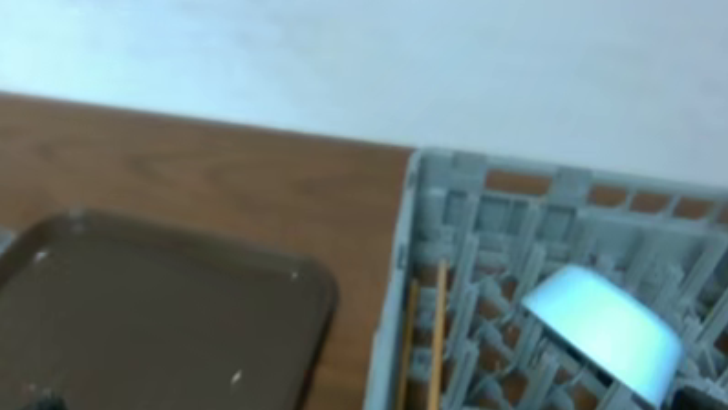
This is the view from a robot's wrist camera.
The scene depth at point (238,35) is six hundred sixty-five millimetres.
The direct distance between point (476,182) and point (218,178) works out to two hundred eighty-two millimetres.
In this photo, of point (300,328) and point (66,182), the one closer to the camera is point (300,328).
Point (476,182) lies at roughly five hundred fifty-six millimetres from the camera.
From the lens, point (218,178) is about six hundred fifty-three millimetres away.
Point (22,227) sits five hundred seventy-two millimetres from the camera.
The z-distance from the camera to point (342,345) is four hundred ninety-three millimetres.
